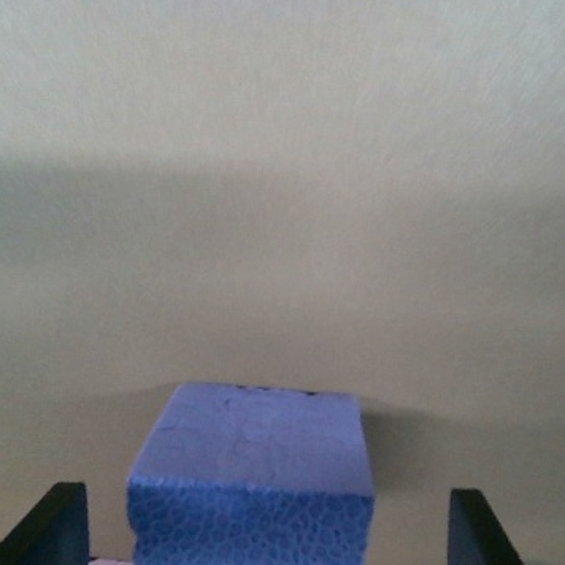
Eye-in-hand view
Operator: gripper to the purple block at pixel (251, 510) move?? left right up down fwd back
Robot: 0.1 inches to the left / 0.4 inches up / 0.7 inches back
